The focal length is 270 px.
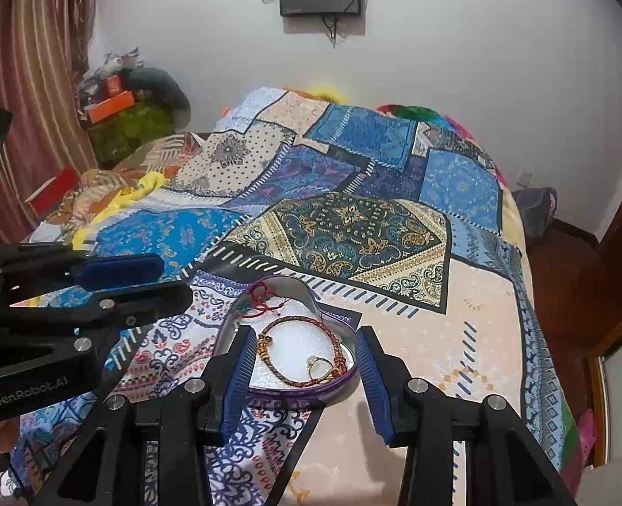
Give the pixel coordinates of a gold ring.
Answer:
(318, 365)

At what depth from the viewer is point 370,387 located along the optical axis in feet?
0.298

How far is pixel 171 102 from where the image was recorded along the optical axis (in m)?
1.369

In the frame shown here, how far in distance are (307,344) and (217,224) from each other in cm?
21.8

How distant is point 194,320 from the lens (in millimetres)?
226

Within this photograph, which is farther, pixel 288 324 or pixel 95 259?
pixel 288 324

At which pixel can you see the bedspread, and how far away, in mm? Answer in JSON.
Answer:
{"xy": [435, 359], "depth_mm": 191}

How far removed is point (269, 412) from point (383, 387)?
11.7cm

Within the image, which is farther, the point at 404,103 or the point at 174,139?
the point at 404,103

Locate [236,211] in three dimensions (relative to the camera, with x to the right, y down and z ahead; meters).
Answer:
(-0.102, -0.058, 0.361)

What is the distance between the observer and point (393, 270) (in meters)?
0.260

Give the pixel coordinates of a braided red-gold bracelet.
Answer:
[306,323]

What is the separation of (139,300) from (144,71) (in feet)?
5.693

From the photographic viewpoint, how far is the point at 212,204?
1.526 ft

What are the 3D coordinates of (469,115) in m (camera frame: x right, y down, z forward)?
(0.825, -0.721, 1.121)

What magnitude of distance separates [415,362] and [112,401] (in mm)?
199

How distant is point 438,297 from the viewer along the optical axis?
0.236 m

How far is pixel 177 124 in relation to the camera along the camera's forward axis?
157.1 cm

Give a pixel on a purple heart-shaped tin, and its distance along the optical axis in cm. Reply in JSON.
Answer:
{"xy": [296, 394], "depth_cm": 15.0}

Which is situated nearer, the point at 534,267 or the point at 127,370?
the point at 127,370

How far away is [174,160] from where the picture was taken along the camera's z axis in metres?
0.917
